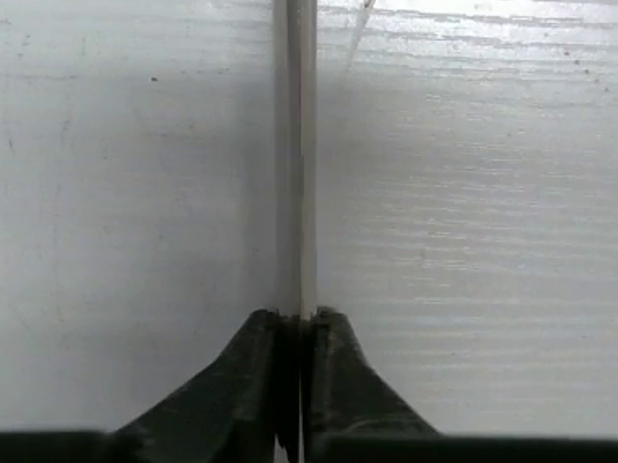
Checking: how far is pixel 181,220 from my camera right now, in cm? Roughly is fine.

14 cm.

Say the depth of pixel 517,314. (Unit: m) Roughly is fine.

0.15 m.

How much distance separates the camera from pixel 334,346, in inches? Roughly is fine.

5 in.

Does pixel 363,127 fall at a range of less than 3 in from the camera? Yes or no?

No.

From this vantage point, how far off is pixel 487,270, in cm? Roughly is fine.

15 cm.

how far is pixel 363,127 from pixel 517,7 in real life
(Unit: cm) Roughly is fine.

4 cm.

